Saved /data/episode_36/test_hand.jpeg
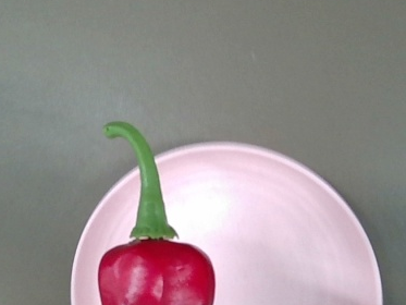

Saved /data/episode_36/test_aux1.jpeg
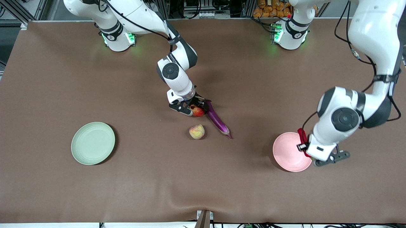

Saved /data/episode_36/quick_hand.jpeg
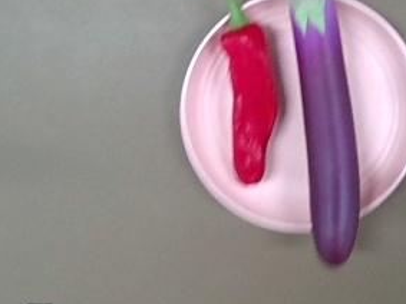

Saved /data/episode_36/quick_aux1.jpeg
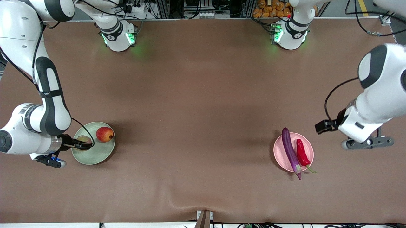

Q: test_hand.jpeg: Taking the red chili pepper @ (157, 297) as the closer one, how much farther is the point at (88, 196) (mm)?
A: 163
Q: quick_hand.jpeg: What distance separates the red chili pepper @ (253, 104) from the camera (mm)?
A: 440
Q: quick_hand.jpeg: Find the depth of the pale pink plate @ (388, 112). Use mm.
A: 452
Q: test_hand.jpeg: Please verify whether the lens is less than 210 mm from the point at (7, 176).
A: no
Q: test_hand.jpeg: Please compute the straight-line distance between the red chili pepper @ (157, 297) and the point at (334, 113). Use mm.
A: 195
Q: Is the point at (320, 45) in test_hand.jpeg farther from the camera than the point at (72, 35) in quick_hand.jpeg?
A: no
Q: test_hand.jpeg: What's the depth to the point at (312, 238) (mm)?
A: 273
